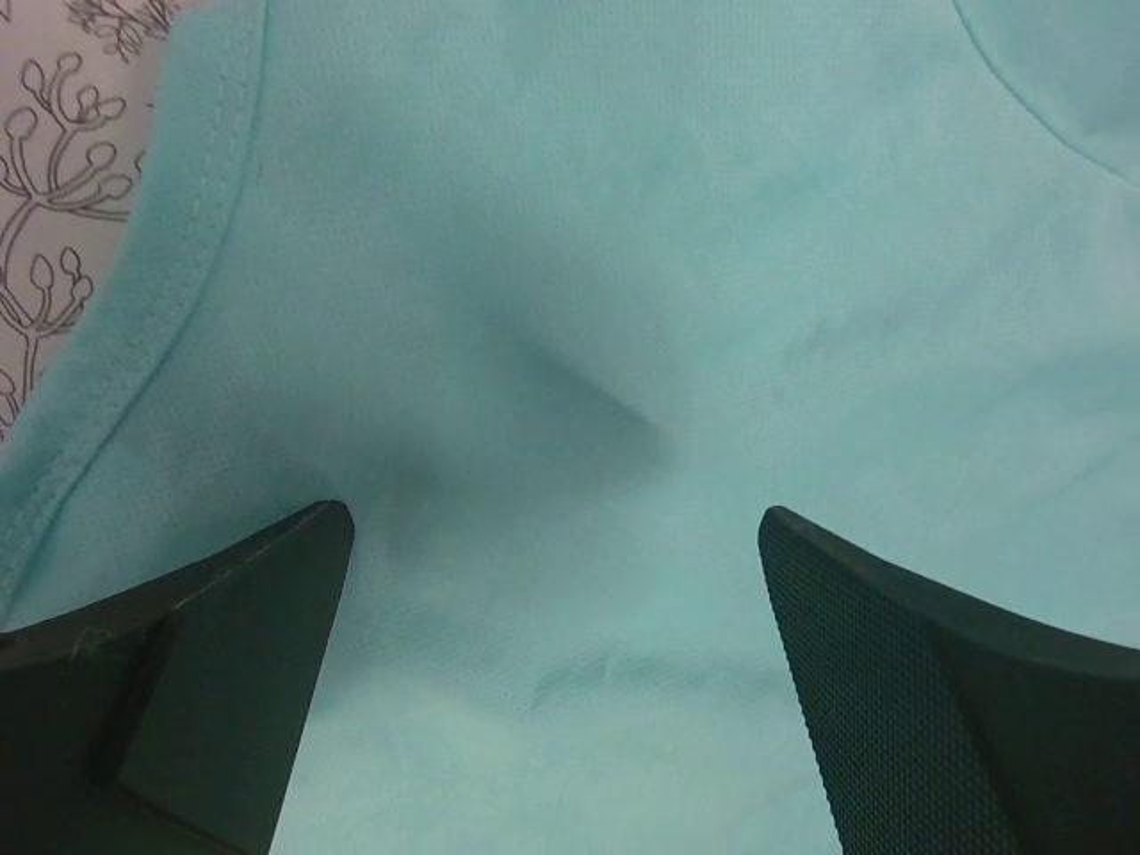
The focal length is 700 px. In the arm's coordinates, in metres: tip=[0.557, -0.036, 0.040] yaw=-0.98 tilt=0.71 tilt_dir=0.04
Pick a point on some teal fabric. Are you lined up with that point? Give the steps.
Teal fabric: pixel (563, 285)
Spot straight below the gripper: (515, 486)
Gap right in the picture ≈ 0.011 m
Gap up in the picture ≈ 0.047 m
Picture right, in the arm's axes = (cos(yaw), sin(yaw)) = (cos(-0.98), sin(-0.98)) = (0.557, -0.830)
Picture up, in the arm's axes = (-sin(yaw), cos(yaw)) = (0.830, 0.557)
Move = gap right * picture right + gap up * picture up = 0.011 * (0.557, -0.830) + 0.047 * (0.830, 0.557) = (0.045, 0.017) m
Target = tip + move = (0.557, -0.036) + (0.045, 0.017) = (0.602, -0.019) m
Length of the move = sqrt(0.045^2 + 0.017^2) = 0.048 m
Lined up (within 0.02 m)? 0.048 >= 0.02, so no
